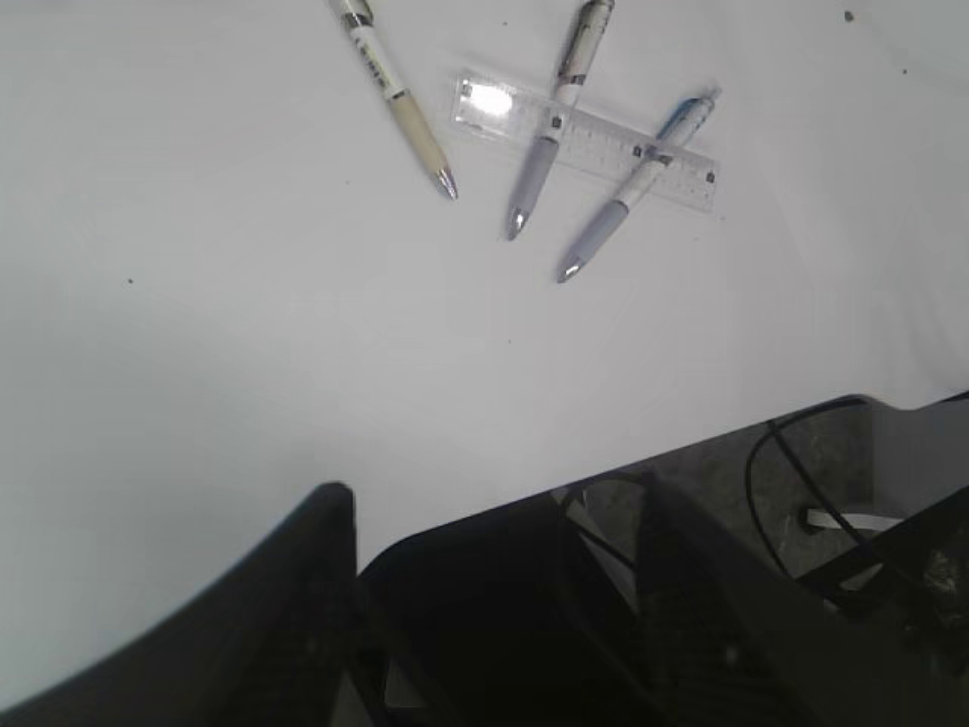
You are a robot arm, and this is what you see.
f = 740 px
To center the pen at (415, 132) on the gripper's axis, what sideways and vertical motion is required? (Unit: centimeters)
Move the gripper 3.8cm left and 3.7cm up.
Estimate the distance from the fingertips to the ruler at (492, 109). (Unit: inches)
roughly 11.6in
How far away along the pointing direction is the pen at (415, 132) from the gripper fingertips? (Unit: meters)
I'd say 0.265m.
